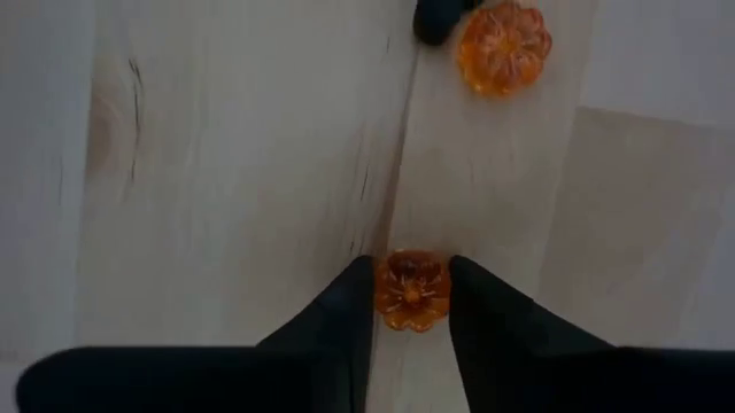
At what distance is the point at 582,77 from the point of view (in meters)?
0.106

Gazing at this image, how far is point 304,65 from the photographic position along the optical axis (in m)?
0.107

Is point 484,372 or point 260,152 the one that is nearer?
point 484,372

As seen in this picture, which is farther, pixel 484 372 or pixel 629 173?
pixel 629 173

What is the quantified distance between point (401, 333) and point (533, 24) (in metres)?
0.094

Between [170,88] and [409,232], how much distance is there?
0.269 feet

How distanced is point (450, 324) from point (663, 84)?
0.299 feet

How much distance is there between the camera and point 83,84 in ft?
0.358

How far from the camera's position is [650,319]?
0.112 meters

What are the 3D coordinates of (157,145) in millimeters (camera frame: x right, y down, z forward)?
(-63, -19, 110)

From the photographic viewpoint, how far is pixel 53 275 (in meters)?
0.115

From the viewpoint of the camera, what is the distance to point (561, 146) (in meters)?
0.108

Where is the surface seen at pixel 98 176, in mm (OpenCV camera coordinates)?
(-82, -10, 112)

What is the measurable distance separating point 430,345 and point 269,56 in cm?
9.8

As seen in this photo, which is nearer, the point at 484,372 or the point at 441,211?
the point at 484,372

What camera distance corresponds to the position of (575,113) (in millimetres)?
107

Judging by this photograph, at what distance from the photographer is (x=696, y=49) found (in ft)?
0.342

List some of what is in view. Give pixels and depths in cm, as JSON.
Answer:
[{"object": "orange pumpkin trinket", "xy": [412, 290], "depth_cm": 10.3}]
